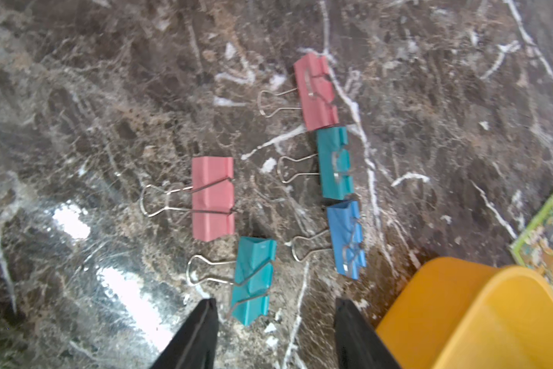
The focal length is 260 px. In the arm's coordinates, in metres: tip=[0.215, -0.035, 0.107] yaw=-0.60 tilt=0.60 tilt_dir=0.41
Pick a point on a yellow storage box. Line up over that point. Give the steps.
Yellow storage box: at (519, 337)
Where the gripper would land: (230, 245)
Error right in the image ≈ 0.278 m
Error up in the image ≈ -0.103 m
Image right, in the arm's axes = (cos(yaw), sin(yaw)) = (cos(-0.60), sin(-0.60)) = (0.825, -0.565)
Image up, in the arm's axes = (-sin(yaw), cos(yaw)) = (0.565, 0.825)
Move = error right × image right + error up × image up = 0.278 × (0.825, -0.565) + (-0.103) × (0.565, 0.825) = (0.171, -0.242) m
Goal = tip + move = (0.215, -0.035) + (0.171, -0.242) = (0.386, -0.277) m
Length of the move = √(0.171² + (-0.242)²) = 0.296 m
Lined up to begin with (within 0.02 m)? 0.296 ≥ 0.02, so no
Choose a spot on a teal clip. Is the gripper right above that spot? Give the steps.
Teal clip: at (257, 251)
Where the gripper would land: (230, 245)
Error right in the image ≈ 0.015 m
Error up in the image ≈ -0.001 m
Image right, in the arm's axes = (cos(yaw), sin(yaw)) = (cos(-0.60), sin(-0.60)) = (0.825, -0.565)
Image up, in the arm's axes = (-sin(yaw), cos(yaw)) = (0.565, 0.825)
Move = error right × image right + error up × image up = 0.015 × (0.825, -0.565) + (-0.001) × (0.565, 0.825) = (0.012, -0.009) m
Goal = tip + move = (0.215, -0.035) + (0.012, -0.009) = (0.227, -0.044) m
Length of the move = √(0.012² + (-0.009)²) = 0.015 m
Lined up (within 0.02 m)? 0.015 < 0.02, so yes
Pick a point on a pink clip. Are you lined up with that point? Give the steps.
Pink clip: at (311, 68)
Where the gripper would land: (230, 245)
Error right in the image ≈ 0.054 m
Error up in the image ≈ 0.118 m
Image right, in the arm's axes = (cos(yaw), sin(yaw)) = (cos(-0.60), sin(-0.60)) = (0.825, -0.565)
Image up, in the arm's axes = (-sin(yaw), cos(yaw)) = (0.565, 0.825)
Move = error right × image right + error up × image up = 0.054 × (0.825, -0.565) + 0.118 × (0.565, 0.825) = (0.111, 0.067) m
Goal = tip + move = (0.215, -0.035) + (0.111, 0.067) = (0.326, 0.032) m
Length of the move = √(0.111² + 0.067²) = 0.130 m
Lined up (within 0.02 m)? 0.130 ≥ 0.02, so no
